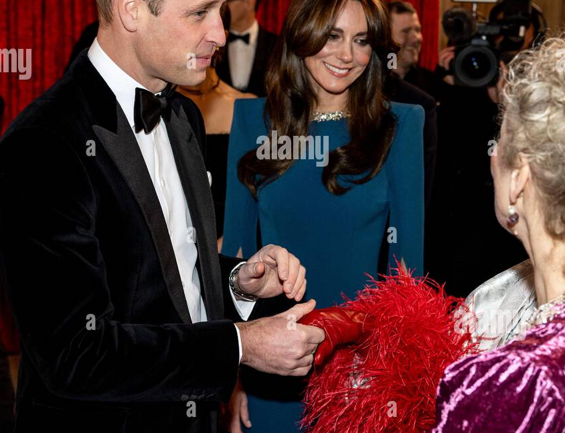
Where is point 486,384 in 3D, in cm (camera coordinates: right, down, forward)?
(26, 21, 106)

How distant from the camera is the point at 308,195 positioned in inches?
90.4

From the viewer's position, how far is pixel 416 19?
4.12 meters

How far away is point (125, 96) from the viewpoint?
1544 mm

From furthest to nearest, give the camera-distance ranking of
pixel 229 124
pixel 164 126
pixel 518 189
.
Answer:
pixel 229 124 > pixel 164 126 > pixel 518 189

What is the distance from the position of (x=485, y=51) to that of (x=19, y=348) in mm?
2978

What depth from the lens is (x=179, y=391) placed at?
1.42 meters

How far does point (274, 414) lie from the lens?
2176 millimetres

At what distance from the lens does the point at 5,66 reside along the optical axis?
4.35m

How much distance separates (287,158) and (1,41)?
2518 mm

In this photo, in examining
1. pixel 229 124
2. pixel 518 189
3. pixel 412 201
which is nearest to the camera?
pixel 518 189

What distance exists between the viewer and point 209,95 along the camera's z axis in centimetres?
335

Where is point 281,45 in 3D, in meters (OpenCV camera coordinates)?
(0.00, -0.52, 2.44)

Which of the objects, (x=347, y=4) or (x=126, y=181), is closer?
(x=126, y=181)

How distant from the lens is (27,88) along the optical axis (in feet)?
14.3

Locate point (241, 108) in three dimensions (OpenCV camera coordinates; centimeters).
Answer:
(-12, -33, 246)

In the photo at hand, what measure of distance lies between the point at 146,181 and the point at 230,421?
96cm

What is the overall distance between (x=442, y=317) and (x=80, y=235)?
24.6 inches

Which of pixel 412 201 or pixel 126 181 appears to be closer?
pixel 126 181

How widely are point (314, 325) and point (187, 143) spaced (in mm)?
509

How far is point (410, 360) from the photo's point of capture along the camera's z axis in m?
1.39

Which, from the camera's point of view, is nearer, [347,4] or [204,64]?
[204,64]

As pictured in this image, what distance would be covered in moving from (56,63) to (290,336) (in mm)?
3316
